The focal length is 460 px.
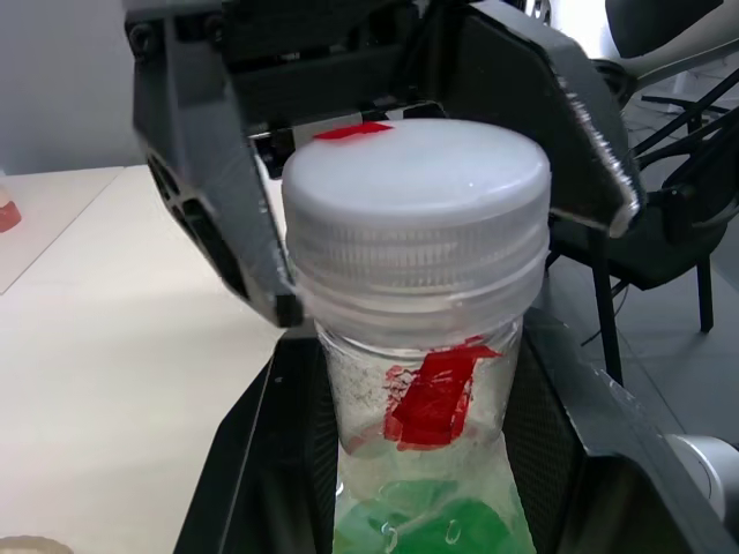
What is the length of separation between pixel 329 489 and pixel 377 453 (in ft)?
0.03

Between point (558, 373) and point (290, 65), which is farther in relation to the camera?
point (290, 65)

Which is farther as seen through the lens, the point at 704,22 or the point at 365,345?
the point at 704,22

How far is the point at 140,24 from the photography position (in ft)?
0.24

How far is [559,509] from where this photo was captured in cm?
6.0

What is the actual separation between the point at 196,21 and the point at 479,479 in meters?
0.09

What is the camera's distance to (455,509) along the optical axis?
3.24 inches

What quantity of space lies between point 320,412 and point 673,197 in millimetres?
968

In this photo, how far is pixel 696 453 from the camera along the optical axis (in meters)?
0.33

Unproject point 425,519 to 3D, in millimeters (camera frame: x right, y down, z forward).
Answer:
(10, 43, 80)

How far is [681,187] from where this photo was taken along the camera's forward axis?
82.2cm

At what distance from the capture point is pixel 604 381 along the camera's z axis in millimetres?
62

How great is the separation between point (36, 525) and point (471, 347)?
0.27m

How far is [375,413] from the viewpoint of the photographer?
6.8 centimetres

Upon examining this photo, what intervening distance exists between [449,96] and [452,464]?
0.07m

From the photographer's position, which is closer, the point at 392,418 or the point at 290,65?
the point at 392,418

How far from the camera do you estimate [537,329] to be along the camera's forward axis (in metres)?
0.07

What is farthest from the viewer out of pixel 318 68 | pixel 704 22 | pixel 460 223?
pixel 704 22

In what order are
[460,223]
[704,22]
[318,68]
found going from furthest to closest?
[704,22]
[318,68]
[460,223]

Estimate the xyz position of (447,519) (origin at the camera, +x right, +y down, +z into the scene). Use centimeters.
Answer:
(1.4, 4.4, 8.2)

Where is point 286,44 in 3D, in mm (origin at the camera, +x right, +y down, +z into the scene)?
(-16, -46, 90)

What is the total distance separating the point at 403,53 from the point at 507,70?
30mm

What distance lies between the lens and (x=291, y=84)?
0.10 meters
